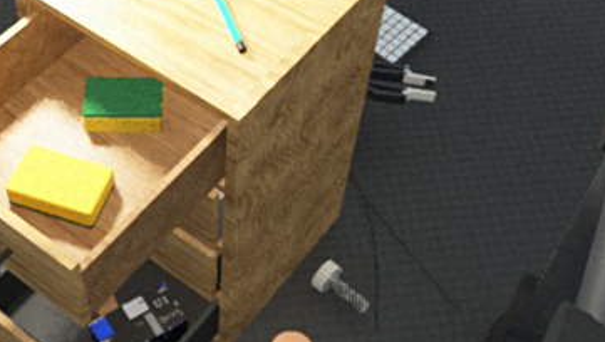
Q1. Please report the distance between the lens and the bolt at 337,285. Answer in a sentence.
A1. It's 1.47 m away.

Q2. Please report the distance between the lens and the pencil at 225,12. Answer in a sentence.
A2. It's 1.04 m away.

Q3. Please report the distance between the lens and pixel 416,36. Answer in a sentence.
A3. It's 1.82 m away.

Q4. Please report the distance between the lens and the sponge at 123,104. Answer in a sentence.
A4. It's 1.09 m away.

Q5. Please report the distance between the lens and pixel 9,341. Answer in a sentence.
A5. It's 1.30 m away.

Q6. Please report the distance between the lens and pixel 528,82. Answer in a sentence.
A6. It's 1.79 m away.

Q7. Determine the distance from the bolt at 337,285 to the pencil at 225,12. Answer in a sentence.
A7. I'd say 0.57 m.

